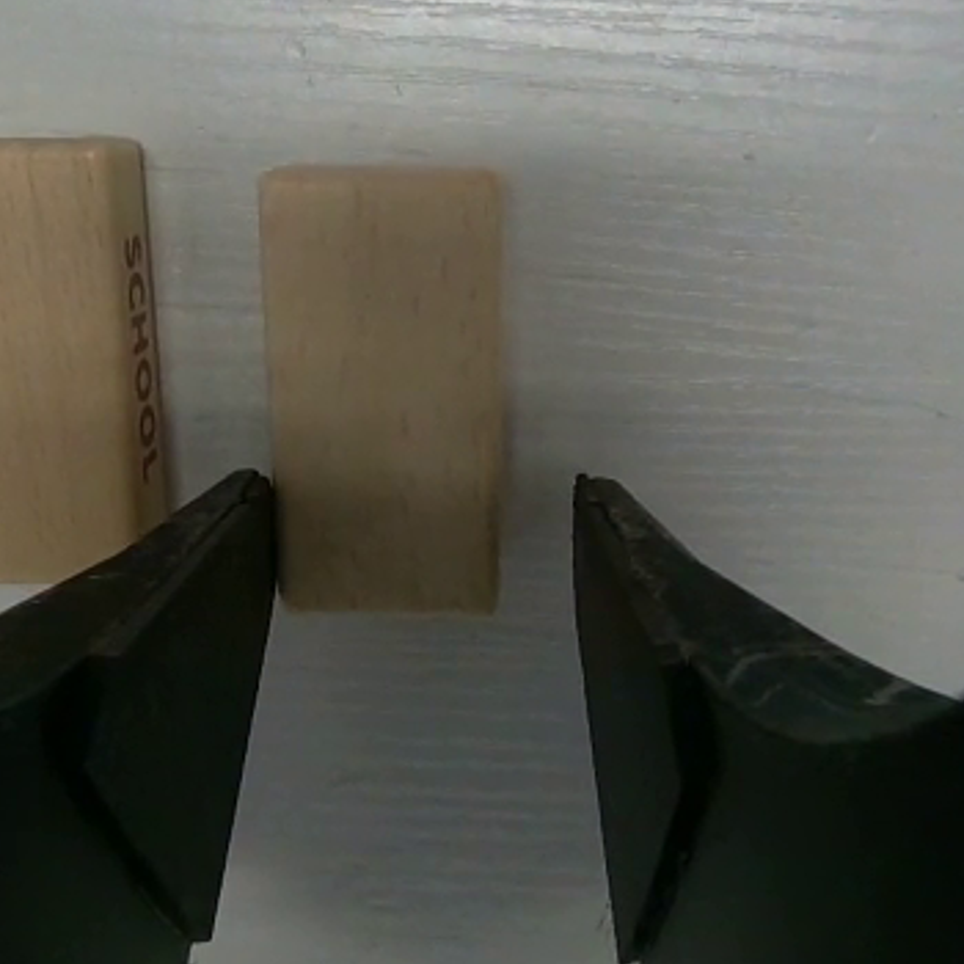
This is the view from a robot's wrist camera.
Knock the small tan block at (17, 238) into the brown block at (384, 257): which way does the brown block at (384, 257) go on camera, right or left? Right.
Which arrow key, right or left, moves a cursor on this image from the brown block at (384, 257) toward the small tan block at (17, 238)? Left.
